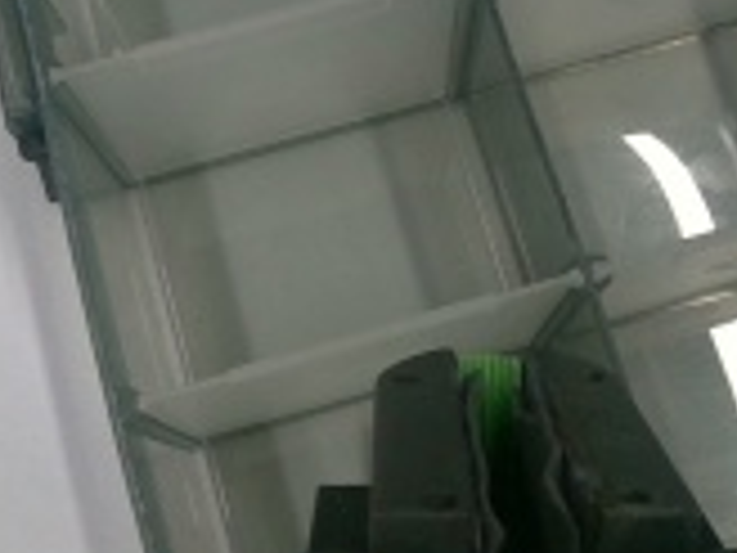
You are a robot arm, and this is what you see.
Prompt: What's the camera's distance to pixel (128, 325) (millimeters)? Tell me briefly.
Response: The distance between the lens and pixel (128, 325) is 174mm.

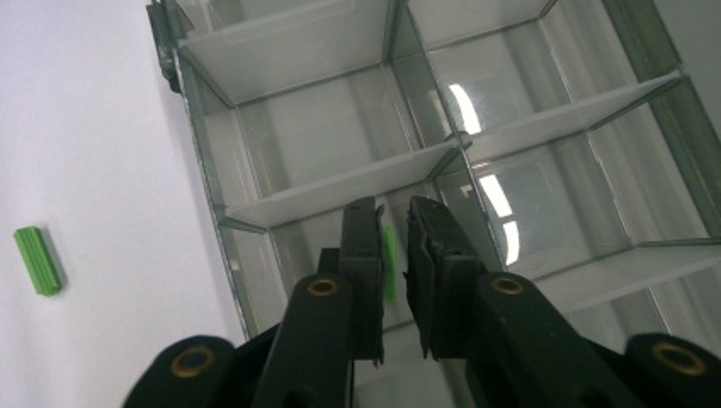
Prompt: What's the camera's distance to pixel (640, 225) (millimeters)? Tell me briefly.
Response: The distance between the lens and pixel (640, 225) is 134mm.

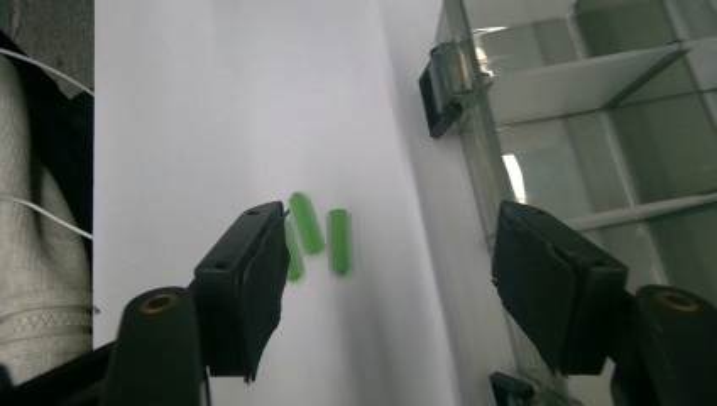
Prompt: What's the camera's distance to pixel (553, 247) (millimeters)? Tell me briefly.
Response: The distance between the lens and pixel (553, 247) is 71mm.

